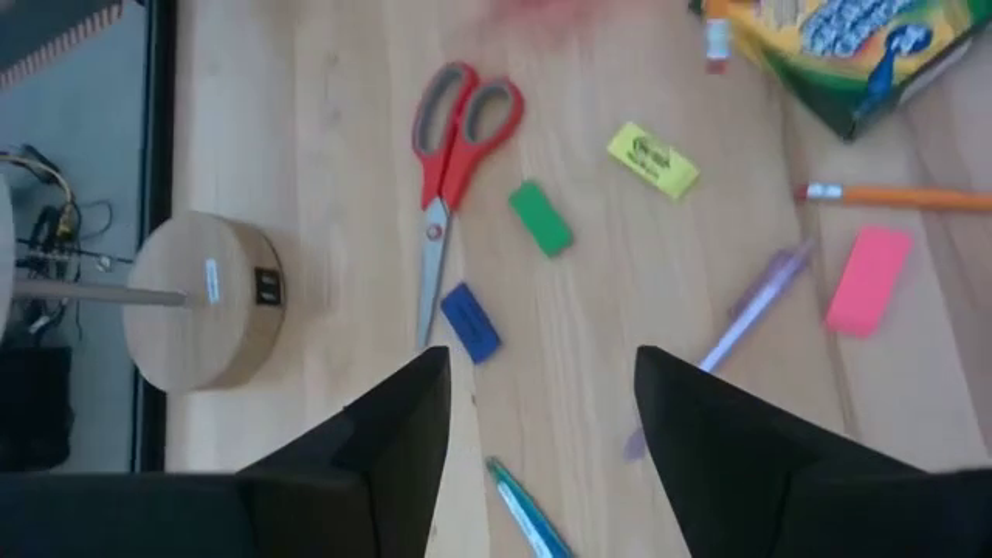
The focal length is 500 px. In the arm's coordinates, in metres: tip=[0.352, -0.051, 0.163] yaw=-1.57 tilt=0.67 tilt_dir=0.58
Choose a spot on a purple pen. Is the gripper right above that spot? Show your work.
Purple pen: pixel (744, 316)
Going straight down, the gripper lands at: (650, 378)
Error right in the picture: about 0.047 m
Error up in the picture: about 0.029 m
Picture right, in the arm's axes = (cos(yaw), sin(yaw)) = (cos(-1.57), sin(-1.57)) = (0.001, -1.000)
Picture up, in the arm's axes = (-sin(yaw), cos(yaw)) = (1.000, 0.001)
Move = error right * picture right + error up * picture up = 0.047 * (0.001, -1.000) + 0.029 * (1.000, 0.001) = (0.029, -0.047) m
New position = tip + move = (0.352, -0.051) + (0.029, -0.047) = (0.381, -0.098) m
Distance to move = sqrt(0.029^2 + (-0.047)^2) = 0.055 m
Lined up (within 0.02 m)? 0.055 >= 0.02, so no
